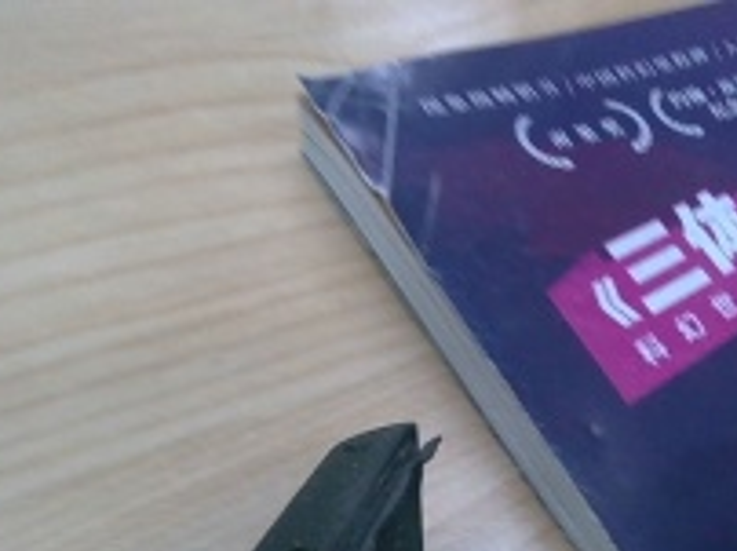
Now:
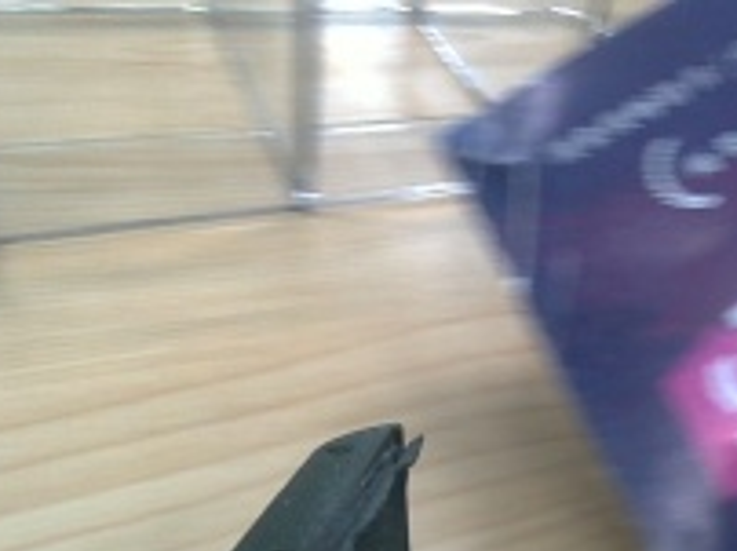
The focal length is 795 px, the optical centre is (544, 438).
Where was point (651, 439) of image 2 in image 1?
moved
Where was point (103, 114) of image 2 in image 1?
out of view
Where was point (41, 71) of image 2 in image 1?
out of view
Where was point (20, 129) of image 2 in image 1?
out of view
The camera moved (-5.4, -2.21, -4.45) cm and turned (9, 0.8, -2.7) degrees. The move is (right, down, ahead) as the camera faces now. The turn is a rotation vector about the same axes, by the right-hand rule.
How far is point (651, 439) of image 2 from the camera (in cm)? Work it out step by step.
Match in image 1: it moved, so can't triangulate
Depth by eye ≈ 14.6 cm
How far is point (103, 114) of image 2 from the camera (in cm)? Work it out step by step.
Match in image 1: out of view, so can't triangulate
Depth by eye ≈ 23.3 cm
